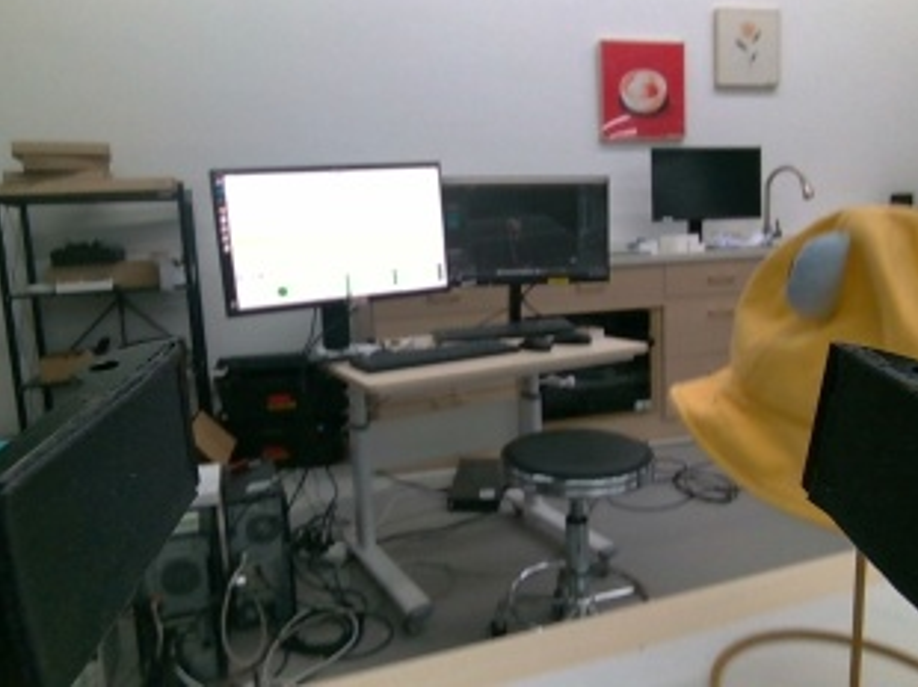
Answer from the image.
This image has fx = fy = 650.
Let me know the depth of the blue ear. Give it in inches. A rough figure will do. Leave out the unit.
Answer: 12
